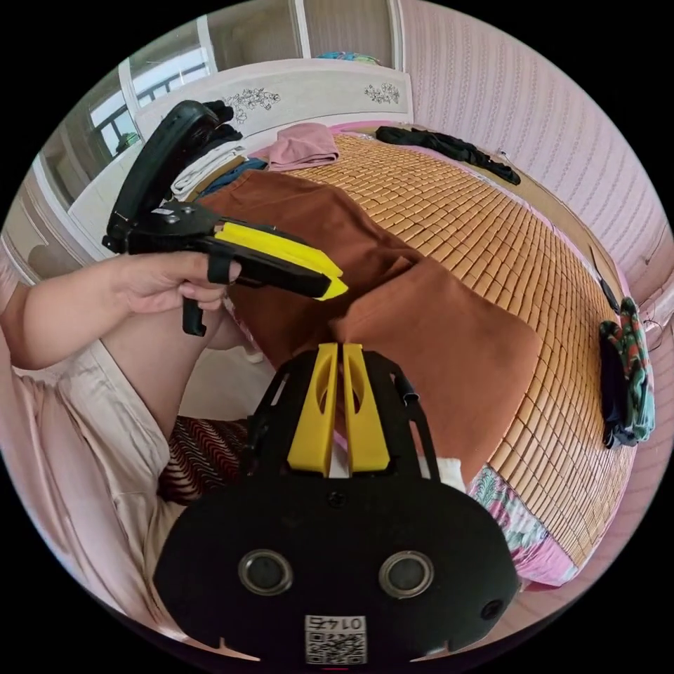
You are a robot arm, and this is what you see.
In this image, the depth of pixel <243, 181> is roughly 396 millimetres.
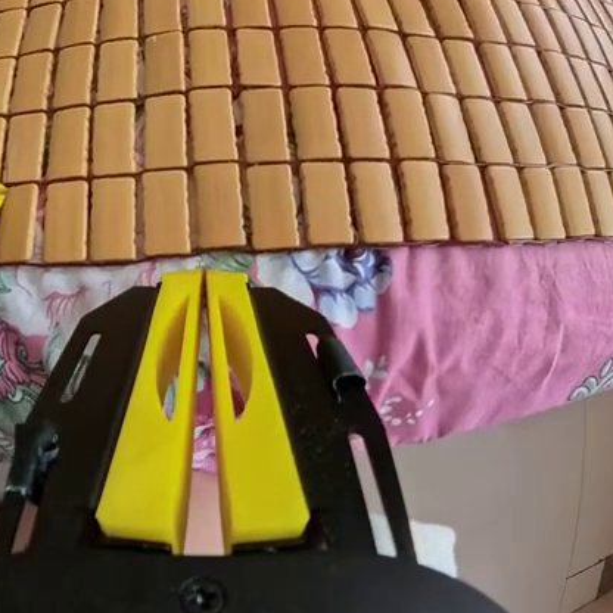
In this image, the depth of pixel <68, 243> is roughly 167 millimetres.
